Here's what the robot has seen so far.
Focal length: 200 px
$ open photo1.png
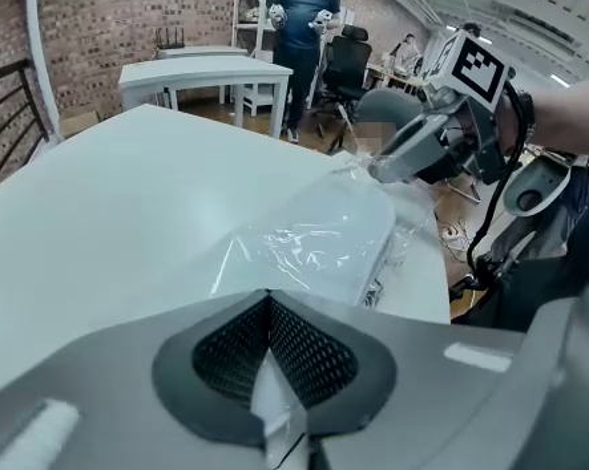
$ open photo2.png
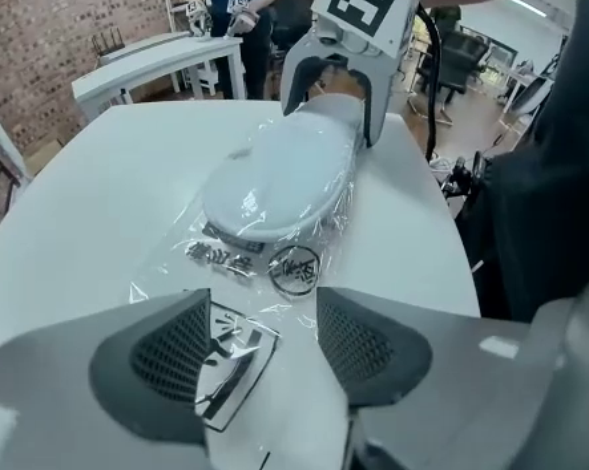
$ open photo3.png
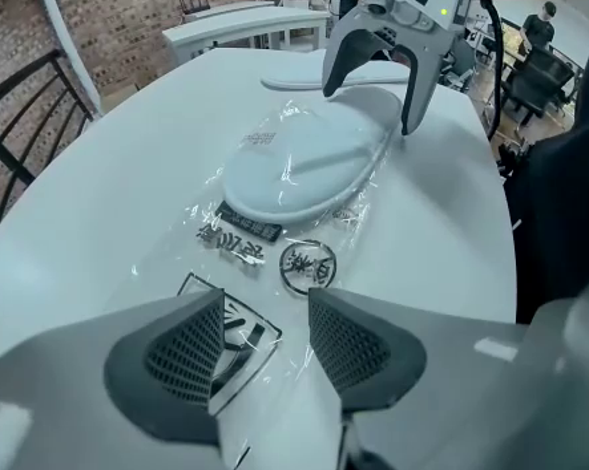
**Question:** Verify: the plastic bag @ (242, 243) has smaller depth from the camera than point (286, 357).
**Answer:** no

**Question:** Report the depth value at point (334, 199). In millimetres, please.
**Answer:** 159 mm

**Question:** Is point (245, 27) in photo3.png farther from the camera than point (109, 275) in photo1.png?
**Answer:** yes

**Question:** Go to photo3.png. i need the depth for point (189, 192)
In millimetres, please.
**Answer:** 166 mm

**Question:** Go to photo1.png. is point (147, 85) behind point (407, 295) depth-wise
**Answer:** yes

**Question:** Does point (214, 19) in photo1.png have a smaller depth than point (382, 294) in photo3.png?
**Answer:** no

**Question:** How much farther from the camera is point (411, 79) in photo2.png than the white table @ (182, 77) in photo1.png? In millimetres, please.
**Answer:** 1837 mm

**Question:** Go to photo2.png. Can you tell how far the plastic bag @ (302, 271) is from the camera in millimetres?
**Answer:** 156 mm

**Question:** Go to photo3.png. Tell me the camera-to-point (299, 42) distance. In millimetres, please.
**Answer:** 1765 mm

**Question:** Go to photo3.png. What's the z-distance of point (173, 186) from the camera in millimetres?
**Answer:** 169 mm

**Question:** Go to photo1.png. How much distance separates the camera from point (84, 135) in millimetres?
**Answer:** 215 mm

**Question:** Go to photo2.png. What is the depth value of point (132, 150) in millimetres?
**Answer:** 211 mm

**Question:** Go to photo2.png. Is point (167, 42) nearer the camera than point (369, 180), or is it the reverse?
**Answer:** point (369, 180)

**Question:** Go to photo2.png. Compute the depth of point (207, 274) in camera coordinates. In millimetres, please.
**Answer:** 147 mm

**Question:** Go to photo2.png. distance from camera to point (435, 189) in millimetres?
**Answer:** 209 mm

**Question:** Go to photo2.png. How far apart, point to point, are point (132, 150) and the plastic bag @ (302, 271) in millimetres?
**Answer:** 275 mm

